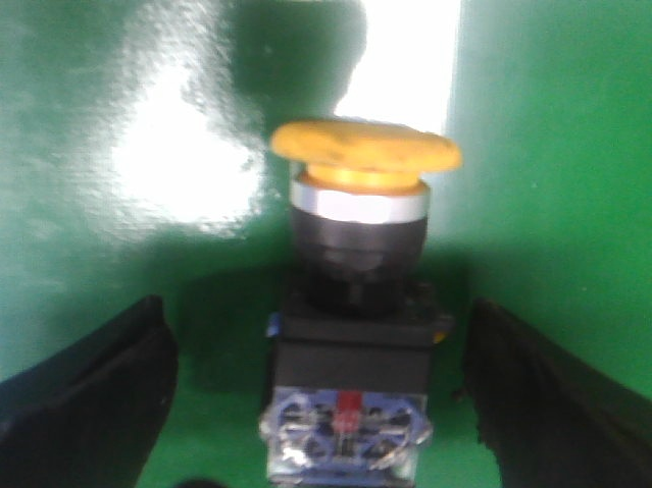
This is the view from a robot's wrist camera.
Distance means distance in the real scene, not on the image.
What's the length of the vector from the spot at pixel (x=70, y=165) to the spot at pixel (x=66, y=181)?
4 mm

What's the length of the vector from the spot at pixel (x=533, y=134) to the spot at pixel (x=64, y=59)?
107 mm

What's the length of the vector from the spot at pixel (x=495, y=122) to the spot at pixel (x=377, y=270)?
50 mm

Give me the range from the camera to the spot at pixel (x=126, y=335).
92 mm

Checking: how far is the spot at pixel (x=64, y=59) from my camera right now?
107 mm

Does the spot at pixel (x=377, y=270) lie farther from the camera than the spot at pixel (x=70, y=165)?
no

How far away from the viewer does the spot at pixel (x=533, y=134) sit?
118 mm

